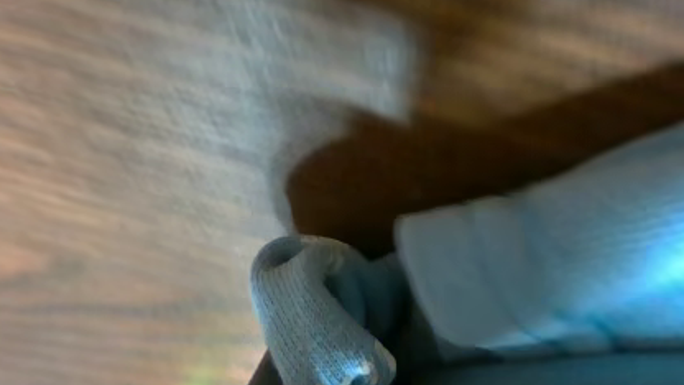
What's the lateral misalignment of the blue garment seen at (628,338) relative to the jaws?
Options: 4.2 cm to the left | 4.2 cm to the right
4.2 cm to the right
